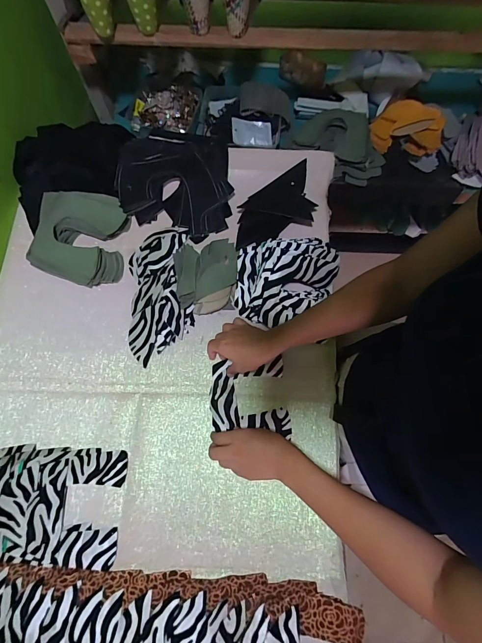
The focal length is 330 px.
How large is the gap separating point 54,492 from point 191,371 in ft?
0.867

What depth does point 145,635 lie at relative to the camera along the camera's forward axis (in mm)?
441

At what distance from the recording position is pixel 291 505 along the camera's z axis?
499 millimetres

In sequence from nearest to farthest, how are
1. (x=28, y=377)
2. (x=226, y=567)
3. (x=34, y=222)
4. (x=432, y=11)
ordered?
1. (x=226, y=567)
2. (x=28, y=377)
3. (x=34, y=222)
4. (x=432, y=11)

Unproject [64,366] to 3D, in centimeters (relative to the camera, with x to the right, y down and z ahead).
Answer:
(-30.1, 7.7, 55.9)

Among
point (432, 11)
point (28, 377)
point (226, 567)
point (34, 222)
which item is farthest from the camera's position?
point (432, 11)

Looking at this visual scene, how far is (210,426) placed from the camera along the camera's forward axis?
53.1 cm

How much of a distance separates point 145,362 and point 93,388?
0.093 meters

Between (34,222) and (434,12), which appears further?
(434,12)

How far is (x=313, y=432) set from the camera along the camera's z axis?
1.728 ft

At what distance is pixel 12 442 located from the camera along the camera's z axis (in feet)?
1.694

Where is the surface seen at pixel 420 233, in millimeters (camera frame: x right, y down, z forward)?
(671, -328, 1229)

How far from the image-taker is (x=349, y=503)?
37.0 centimetres

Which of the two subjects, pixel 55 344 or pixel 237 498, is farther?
pixel 55 344

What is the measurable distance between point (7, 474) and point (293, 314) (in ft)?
1.658

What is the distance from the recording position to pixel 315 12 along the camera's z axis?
74.0 cm

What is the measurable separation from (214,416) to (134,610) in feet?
0.906

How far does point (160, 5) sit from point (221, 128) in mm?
282

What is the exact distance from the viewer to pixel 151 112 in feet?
2.686

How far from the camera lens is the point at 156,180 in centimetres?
65.3

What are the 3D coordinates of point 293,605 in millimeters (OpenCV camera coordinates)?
(73, 393, 455)

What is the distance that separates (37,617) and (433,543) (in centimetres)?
51.1
